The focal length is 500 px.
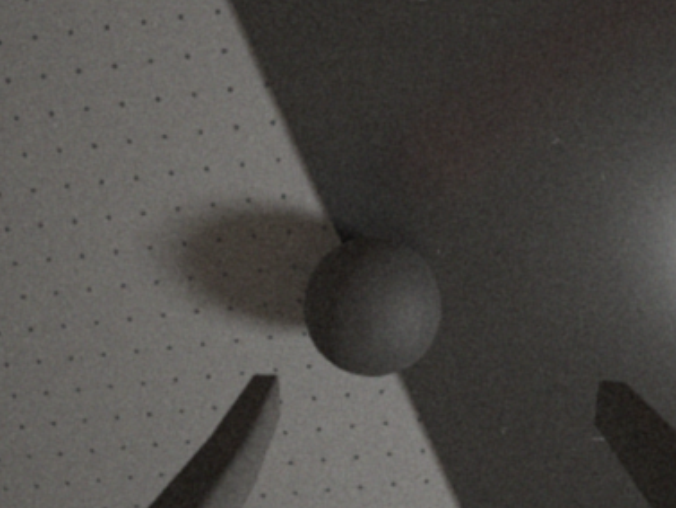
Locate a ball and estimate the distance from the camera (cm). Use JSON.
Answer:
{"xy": [372, 307], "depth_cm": 22.9}

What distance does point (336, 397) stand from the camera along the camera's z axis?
32.1 centimetres

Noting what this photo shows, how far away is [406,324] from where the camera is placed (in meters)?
0.23

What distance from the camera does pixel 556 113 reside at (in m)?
0.27

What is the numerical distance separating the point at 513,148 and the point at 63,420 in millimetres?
327

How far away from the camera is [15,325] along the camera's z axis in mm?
330

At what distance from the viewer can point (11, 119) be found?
0.987 ft

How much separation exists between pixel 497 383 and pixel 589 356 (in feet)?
0.18

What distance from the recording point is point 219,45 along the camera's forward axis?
280 millimetres

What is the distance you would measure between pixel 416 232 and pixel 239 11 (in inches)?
6.20

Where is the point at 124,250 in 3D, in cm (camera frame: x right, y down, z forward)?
(-12.8, -0.3, 31.2)

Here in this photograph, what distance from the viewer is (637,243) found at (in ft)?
0.92

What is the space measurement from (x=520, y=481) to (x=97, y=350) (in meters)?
0.28

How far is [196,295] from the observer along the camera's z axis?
1.032 feet

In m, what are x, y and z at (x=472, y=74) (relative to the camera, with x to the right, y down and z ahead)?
(0.074, -0.099, 0.268)
